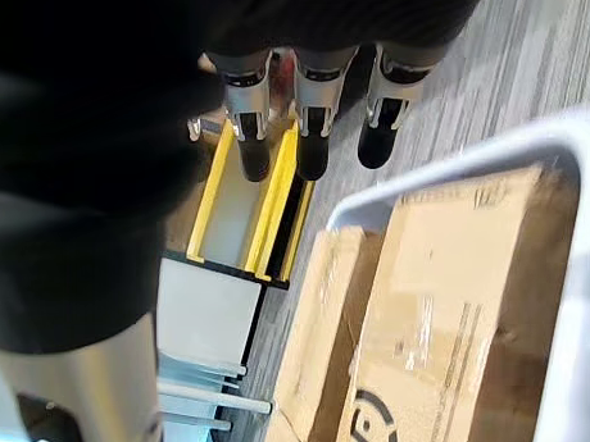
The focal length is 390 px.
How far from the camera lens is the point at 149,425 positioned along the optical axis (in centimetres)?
8.7

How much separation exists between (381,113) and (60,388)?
0.438ft

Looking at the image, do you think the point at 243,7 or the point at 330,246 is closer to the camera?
the point at 243,7

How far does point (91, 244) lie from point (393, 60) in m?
0.091

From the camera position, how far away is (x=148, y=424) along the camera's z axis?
0.086m

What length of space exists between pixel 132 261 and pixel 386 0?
0.059 metres

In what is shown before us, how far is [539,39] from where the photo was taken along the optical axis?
36.81 inches

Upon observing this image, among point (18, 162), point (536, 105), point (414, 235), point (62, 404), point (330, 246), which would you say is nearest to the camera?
point (18, 162)

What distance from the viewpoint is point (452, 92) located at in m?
1.219

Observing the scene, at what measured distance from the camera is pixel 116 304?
0.062 metres

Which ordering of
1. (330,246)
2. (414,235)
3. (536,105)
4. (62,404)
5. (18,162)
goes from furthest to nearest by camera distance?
1. (536,105)
2. (330,246)
3. (414,235)
4. (62,404)
5. (18,162)

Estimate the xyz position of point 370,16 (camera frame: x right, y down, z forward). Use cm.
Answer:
(1.3, -3.6, 6.9)

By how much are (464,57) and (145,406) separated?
137.6 cm

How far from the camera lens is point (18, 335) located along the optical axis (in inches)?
2.31

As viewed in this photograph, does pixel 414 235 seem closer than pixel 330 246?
Yes

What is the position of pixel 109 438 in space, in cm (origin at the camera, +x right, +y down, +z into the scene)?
(-3.9, 4.6, 7.8)

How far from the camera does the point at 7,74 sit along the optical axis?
0.139 feet

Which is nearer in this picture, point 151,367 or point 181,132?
point 181,132

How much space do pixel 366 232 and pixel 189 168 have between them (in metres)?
0.371

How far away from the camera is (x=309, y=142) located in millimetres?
162

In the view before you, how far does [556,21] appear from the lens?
0.898 meters

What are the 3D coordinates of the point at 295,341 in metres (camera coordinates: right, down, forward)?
(0.000, 0.154, 0.488)

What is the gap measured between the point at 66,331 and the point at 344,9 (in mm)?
69
